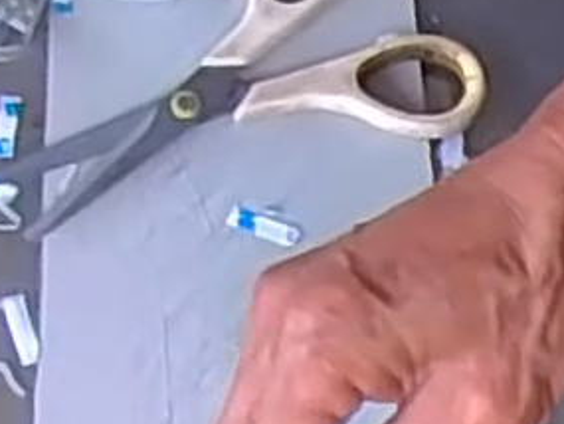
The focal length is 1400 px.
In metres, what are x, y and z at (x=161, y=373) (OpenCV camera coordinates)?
(-0.040, 0.054, 0.468)

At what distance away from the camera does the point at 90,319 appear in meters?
0.475

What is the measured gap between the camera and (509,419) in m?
0.339

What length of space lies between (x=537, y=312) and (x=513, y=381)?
17 mm

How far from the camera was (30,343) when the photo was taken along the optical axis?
0.474 metres

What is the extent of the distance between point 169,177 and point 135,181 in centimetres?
1.2

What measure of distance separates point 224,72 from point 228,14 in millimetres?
34

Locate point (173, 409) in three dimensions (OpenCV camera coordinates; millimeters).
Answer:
(-36, 65, 464)

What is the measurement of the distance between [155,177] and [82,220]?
0.100 feet

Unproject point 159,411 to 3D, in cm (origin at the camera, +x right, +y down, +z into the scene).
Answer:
(-4.0, 6.5, 46.3)

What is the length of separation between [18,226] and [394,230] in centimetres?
18.6

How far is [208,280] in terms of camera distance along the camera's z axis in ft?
1.591

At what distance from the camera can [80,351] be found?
1.543ft

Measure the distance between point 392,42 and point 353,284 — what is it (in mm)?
196

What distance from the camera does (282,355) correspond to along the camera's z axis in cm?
33.3

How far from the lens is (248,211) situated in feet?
1.628

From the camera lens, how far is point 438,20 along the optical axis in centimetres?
53.8

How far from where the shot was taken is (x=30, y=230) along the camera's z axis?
48.7 centimetres
